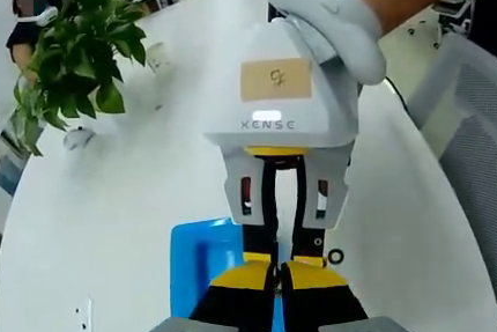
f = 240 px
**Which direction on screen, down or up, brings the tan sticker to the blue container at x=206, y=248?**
Down.

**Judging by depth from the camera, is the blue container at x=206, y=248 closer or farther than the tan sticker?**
Farther.

